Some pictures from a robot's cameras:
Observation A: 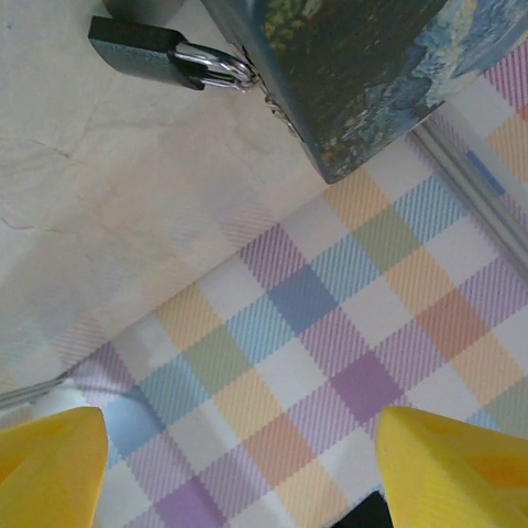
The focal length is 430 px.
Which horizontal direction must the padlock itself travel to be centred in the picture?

right

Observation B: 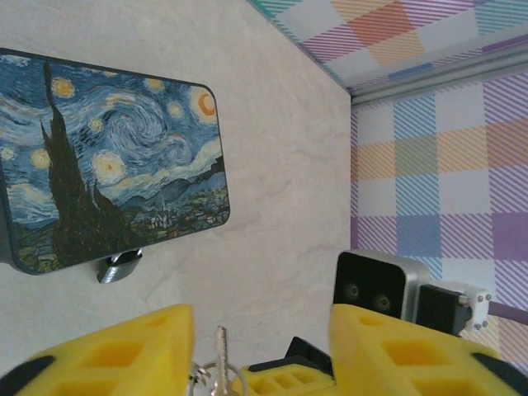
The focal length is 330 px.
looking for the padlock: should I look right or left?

left

